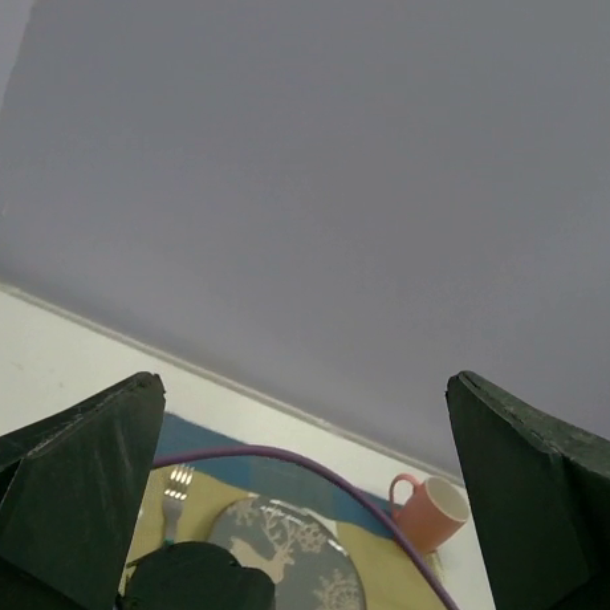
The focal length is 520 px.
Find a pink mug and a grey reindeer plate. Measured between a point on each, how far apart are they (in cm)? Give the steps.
Pink mug: at (435, 509), depth ≈ 72.5 cm
Grey reindeer plate: at (271, 536), depth ≈ 64.4 cm
Difference in the image plane ≈ 22.2 cm
Depth difference = 72.5 - 64.4 = 8.1 cm
Straight-line distance = √(difference in the image plane² + depth difference²) = √(22.2² + 8.1²) = 23.6 cm
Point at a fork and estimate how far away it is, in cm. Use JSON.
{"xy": [179, 480], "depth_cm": 63.4}
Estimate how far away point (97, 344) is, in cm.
75.8
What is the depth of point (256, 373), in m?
0.883
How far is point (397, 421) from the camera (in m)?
0.963
